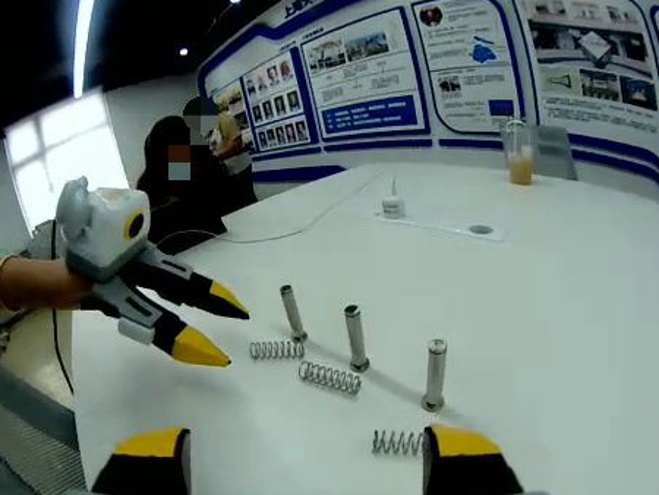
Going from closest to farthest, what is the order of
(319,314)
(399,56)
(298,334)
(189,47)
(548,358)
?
1. (548,358)
2. (298,334)
3. (319,314)
4. (399,56)
5. (189,47)

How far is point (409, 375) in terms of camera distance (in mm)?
223

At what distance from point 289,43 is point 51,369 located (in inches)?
145.64

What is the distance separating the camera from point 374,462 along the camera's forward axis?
15.8 centimetres

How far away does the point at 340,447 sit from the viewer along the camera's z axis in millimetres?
172

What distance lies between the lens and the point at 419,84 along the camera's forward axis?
2036 millimetres

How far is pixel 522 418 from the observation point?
15.9 centimetres

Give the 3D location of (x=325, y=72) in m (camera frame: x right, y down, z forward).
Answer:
(-0.008, -1.652, 2.562)

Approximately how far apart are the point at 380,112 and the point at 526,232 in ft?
7.417

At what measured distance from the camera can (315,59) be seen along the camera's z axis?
100.67 inches

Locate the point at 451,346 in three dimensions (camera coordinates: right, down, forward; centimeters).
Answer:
(10.8, 8.3, 24.4)

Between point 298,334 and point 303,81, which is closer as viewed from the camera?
point 298,334

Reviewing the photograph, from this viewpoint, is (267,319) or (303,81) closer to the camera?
(267,319)

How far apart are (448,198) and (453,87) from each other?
1.719 m

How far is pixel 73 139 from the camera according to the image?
3.051 metres

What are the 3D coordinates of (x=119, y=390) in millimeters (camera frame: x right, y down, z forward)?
(-222, 145, 243)

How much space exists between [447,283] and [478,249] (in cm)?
10.7

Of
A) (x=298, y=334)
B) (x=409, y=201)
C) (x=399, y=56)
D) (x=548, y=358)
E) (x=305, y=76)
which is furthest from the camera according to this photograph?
(x=305, y=76)

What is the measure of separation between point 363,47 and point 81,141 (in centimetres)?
387.8

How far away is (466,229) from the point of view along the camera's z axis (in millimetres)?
477

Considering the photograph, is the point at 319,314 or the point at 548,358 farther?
the point at 319,314

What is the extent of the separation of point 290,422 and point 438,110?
2.337m

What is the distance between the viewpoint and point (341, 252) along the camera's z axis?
469mm
